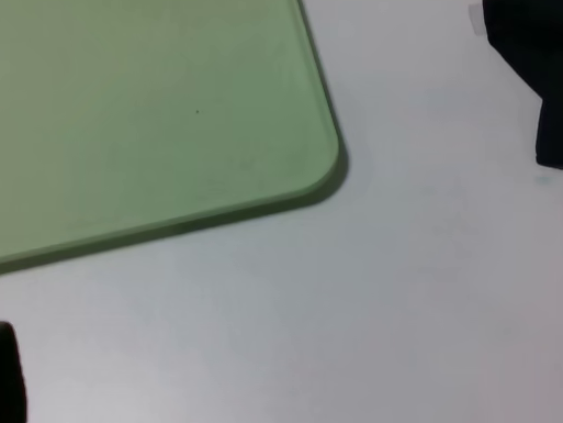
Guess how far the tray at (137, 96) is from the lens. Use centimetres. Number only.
45.1
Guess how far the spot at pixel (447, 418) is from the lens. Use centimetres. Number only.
33.8
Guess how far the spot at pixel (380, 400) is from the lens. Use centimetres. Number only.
34.5
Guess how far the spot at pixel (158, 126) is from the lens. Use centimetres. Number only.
43.8
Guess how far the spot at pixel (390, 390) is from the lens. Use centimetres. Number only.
34.7
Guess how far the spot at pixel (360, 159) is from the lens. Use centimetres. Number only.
41.5
